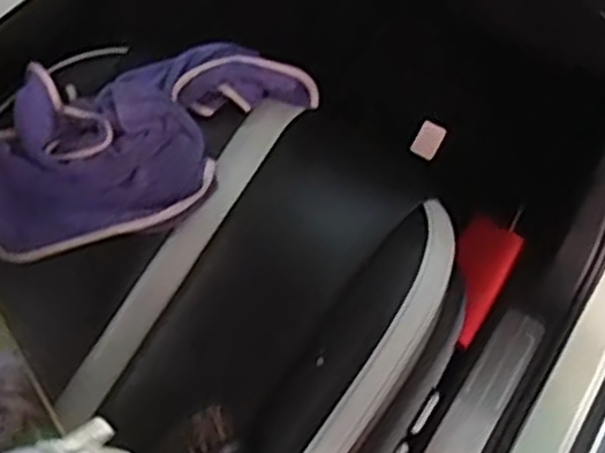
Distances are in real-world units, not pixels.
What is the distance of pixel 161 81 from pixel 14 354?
290mm

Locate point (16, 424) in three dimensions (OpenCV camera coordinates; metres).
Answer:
(-0.236, 0.165, 0.675)

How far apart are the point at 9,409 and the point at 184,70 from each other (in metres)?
0.351

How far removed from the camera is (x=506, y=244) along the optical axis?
107.0 cm

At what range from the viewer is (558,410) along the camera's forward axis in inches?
38.88

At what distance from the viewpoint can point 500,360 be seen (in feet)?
3.216

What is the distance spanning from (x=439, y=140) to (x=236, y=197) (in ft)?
1.579

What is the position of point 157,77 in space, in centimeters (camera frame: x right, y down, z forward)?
(-14.0, -14.4, 79.9)

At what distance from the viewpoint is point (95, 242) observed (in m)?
0.799

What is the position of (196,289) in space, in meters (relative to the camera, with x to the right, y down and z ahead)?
(-0.101, 0.062, 0.779)

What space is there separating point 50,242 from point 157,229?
0.106m

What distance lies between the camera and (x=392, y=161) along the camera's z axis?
123.7 centimetres

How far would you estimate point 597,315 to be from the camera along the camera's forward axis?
0.980 meters

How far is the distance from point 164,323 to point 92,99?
0.226 meters

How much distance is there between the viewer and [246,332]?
77.3 cm

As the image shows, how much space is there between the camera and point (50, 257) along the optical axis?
2.617ft

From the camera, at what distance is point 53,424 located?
0.699 meters
